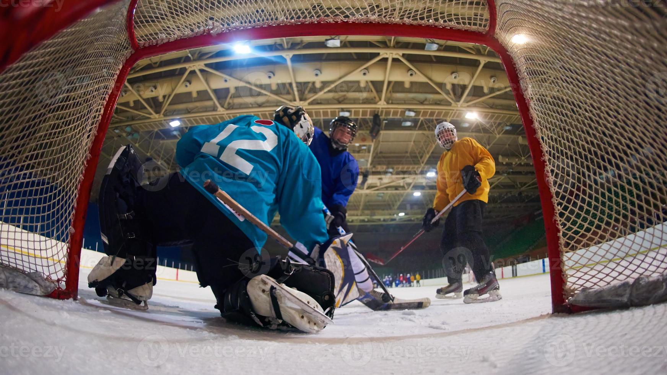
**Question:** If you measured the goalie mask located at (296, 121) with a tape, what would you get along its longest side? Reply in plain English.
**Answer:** I'd say 0.29 metres.

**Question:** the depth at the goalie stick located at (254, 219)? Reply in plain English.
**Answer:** Roughly 1.97 metres.

